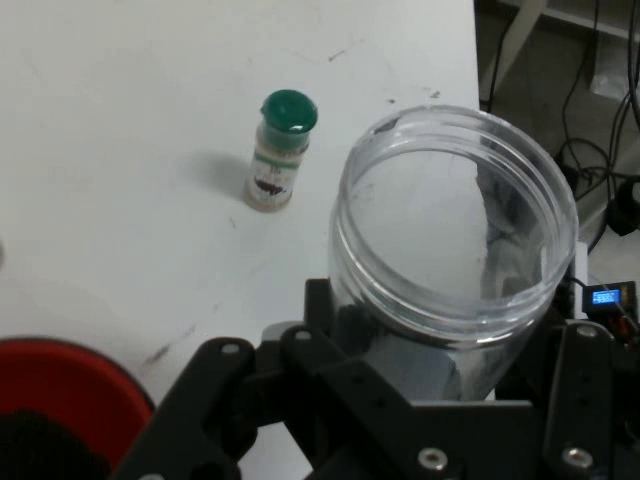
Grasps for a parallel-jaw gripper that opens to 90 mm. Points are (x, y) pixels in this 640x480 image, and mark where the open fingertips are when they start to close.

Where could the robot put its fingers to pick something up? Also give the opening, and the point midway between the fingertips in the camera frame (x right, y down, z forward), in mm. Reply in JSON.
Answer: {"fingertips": [[241, 127], [325, 149]], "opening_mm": 60, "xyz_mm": [-25, -69, 417]}

